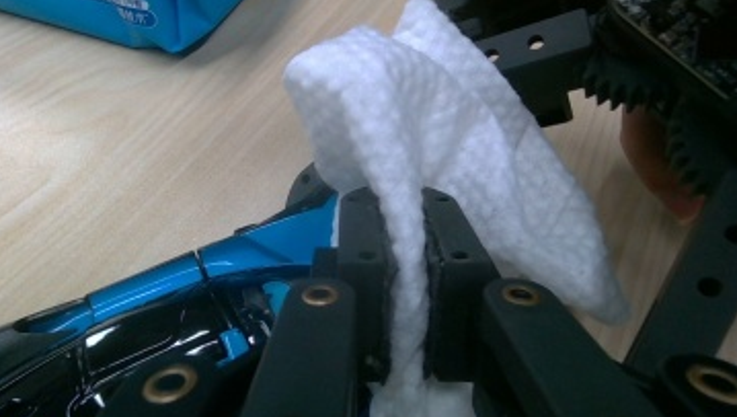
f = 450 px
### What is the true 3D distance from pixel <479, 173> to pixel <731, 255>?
approx 45 mm

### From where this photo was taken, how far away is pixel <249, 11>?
I'd estimate 195 mm.

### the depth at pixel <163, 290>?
I'd estimate 94 mm.

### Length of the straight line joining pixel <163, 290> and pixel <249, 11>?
The distance is about 147 mm.

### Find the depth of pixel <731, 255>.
Pixel <731, 255> sits about 79 mm away.

